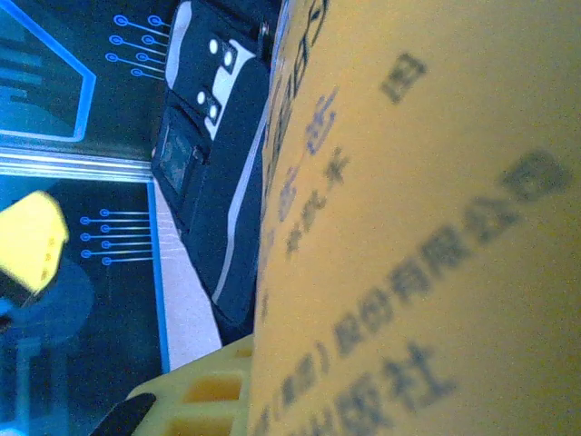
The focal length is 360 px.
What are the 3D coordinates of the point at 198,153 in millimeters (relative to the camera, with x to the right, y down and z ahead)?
(-106, -77, 403)

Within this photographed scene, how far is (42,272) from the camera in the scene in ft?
0.765

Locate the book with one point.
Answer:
(418, 228)

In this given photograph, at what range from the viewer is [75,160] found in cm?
76.3

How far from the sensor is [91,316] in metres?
0.723

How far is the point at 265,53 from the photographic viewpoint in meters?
0.307

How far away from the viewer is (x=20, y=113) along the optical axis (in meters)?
0.608

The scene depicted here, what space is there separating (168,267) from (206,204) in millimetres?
371

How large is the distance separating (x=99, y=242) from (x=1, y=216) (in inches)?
23.50

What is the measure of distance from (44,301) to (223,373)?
0.782 metres

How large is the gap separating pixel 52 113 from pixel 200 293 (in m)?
0.420

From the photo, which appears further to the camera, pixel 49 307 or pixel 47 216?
pixel 49 307

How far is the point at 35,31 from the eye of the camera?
464 millimetres

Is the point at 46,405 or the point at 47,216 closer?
the point at 47,216

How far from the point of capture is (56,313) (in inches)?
27.21

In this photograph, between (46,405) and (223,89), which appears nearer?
(223,89)

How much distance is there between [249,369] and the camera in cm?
7.0

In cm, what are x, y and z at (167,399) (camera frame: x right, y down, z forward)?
(-2.2, 3.1, 6.1)
